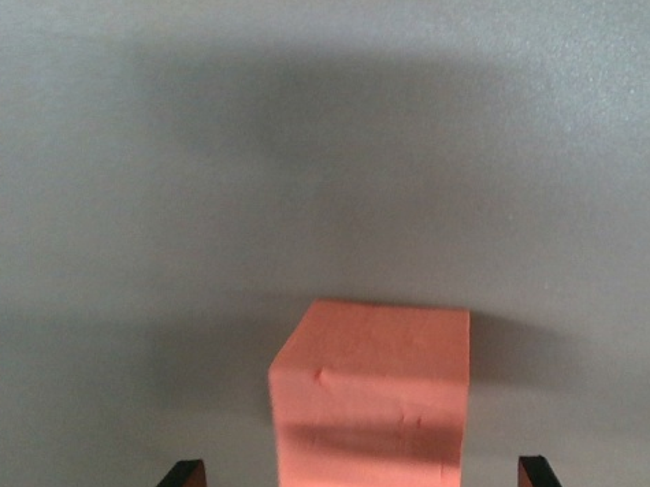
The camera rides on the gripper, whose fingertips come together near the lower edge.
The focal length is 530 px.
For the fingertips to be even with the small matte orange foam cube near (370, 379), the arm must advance 5 mm.
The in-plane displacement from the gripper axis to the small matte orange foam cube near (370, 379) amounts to 2 mm right and 28 mm up.
